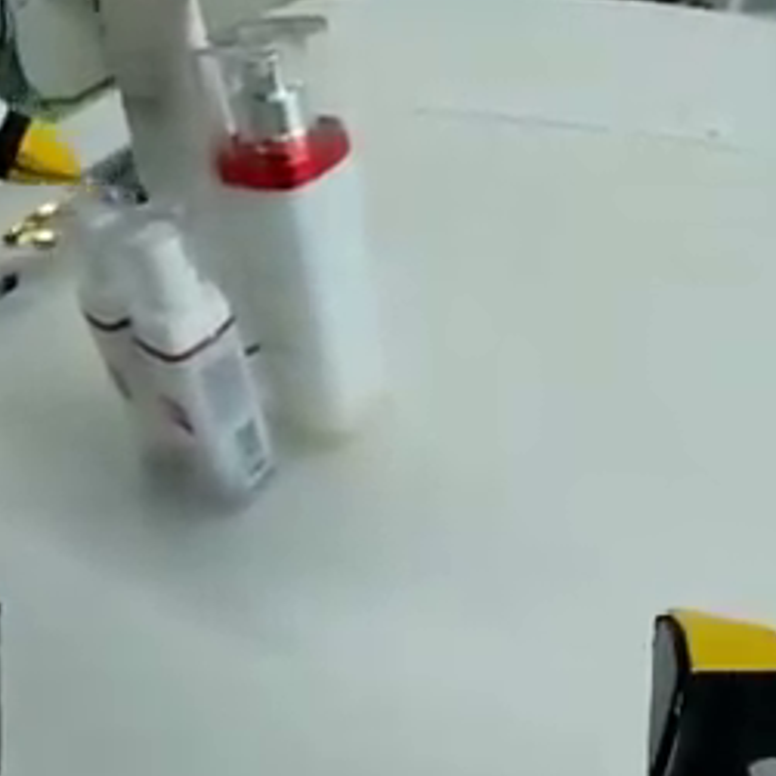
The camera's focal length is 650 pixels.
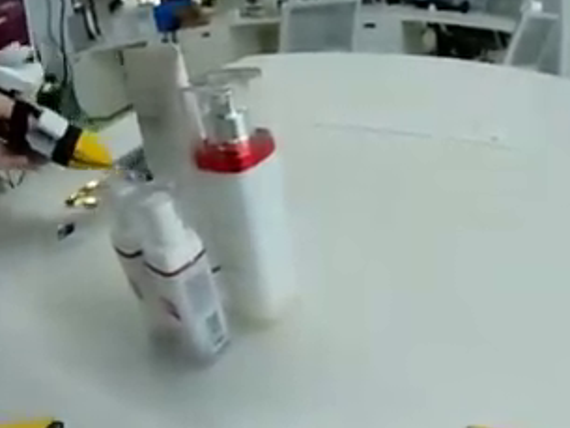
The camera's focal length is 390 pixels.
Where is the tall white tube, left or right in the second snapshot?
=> left
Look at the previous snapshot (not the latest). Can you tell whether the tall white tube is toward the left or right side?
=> left
